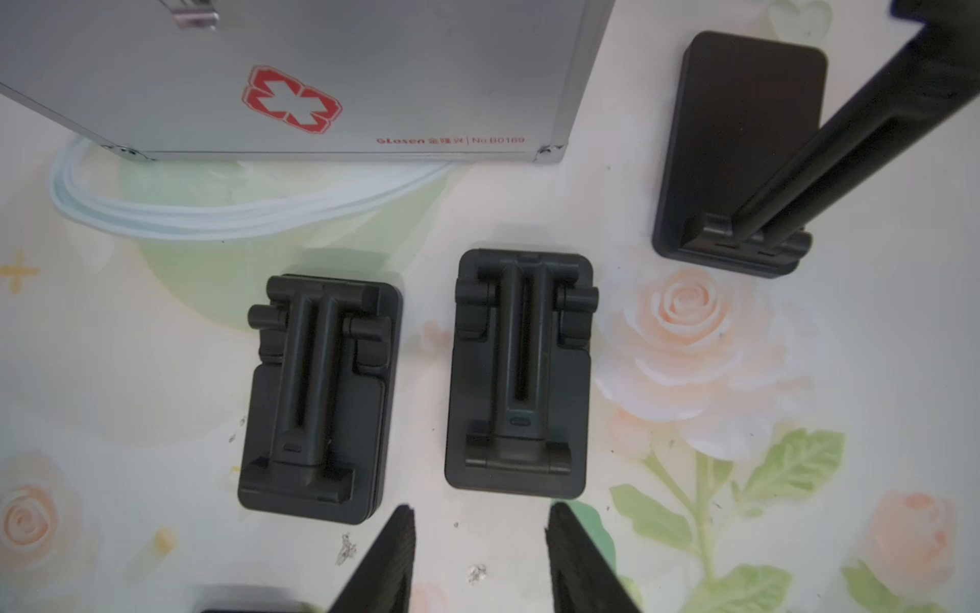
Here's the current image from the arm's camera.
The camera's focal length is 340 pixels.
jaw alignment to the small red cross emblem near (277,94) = Left by 8.3 cm / up by 10.2 cm
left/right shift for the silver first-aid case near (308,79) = Left by 6.7 cm
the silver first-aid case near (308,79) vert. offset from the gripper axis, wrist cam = Up by 10.6 cm
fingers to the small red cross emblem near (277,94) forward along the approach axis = 9.7 cm
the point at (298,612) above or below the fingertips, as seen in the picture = Below
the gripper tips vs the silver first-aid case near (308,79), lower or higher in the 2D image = Lower
